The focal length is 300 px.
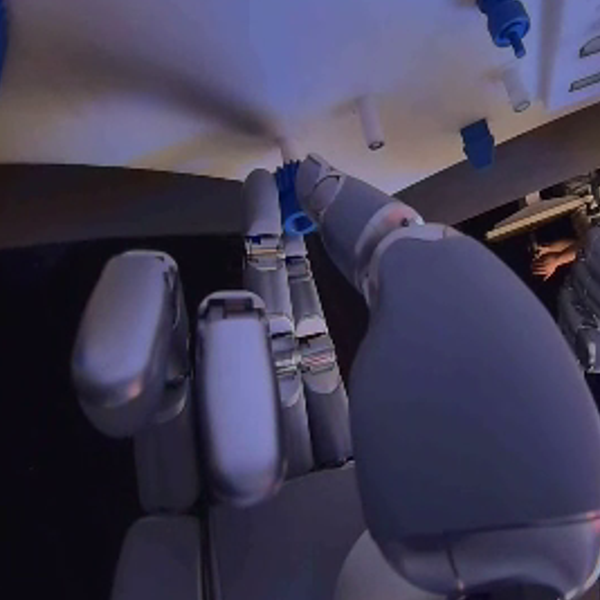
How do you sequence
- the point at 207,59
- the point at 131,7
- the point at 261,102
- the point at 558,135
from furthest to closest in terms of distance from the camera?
the point at 558,135, the point at 261,102, the point at 207,59, the point at 131,7

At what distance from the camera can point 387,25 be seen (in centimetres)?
7.9

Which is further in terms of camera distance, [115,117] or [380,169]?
[380,169]

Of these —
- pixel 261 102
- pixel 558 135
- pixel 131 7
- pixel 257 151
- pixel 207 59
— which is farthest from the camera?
pixel 558 135

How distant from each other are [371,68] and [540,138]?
0.212 m

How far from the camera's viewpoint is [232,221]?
229 mm

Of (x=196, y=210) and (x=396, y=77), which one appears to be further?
(x=196, y=210)

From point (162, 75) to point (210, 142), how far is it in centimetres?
4.2

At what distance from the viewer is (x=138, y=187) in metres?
0.141

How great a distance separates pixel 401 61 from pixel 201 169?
0.324 ft

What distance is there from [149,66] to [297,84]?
52mm

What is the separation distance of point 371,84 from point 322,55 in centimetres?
2.9

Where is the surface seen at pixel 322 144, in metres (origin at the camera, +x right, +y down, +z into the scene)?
(0.010, -0.064, 0.149)

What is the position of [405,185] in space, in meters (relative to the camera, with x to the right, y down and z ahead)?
(0.092, -0.083, 0.251)

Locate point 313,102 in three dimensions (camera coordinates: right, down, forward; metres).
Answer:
(0.003, -0.064, 0.113)

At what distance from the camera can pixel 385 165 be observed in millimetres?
197

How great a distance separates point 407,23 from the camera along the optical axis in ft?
0.259

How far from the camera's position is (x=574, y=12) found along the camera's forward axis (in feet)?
0.188

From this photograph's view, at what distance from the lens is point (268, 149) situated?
0.140 meters

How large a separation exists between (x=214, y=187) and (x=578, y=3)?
7.24 inches

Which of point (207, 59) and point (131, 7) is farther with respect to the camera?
point (207, 59)

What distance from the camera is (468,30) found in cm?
8.2

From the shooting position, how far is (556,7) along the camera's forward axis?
0.060 metres
